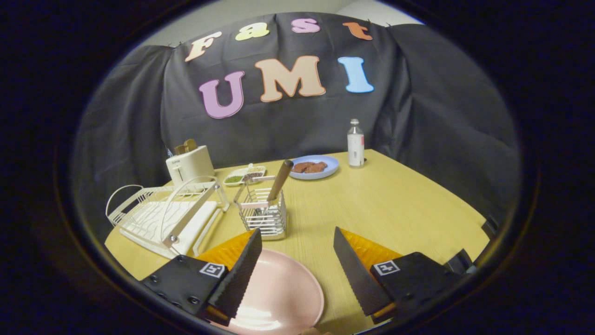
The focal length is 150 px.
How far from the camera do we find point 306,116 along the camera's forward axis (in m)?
0.75

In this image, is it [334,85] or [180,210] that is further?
[334,85]

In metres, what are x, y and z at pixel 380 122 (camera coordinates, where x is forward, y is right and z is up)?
(0.716, 0.441, 0.326)

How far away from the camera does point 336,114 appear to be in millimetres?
735

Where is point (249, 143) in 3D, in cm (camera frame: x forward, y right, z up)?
(81.0, -29.2, 19.4)

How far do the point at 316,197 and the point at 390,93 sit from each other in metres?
0.80

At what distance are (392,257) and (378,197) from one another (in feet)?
0.95

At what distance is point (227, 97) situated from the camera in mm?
695

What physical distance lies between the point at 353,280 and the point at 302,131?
0.79m

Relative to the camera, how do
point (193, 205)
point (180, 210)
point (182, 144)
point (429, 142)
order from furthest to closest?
1. point (182, 144)
2. point (429, 142)
3. point (180, 210)
4. point (193, 205)

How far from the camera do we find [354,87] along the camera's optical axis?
0.66 meters

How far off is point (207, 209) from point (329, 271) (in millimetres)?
314

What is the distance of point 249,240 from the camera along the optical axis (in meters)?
0.11

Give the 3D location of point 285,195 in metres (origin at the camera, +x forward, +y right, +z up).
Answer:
(0.406, -0.043, -0.068)

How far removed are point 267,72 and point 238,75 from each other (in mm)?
180

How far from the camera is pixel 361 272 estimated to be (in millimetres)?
69

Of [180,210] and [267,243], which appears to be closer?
[267,243]

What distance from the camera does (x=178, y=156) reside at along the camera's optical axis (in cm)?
40.7

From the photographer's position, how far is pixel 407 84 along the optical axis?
58.6cm

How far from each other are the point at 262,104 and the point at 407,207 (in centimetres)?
81.7

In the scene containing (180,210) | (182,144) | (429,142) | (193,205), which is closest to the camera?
(193,205)

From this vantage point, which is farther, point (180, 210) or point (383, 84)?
point (383, 84)

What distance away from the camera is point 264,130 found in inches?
30.81
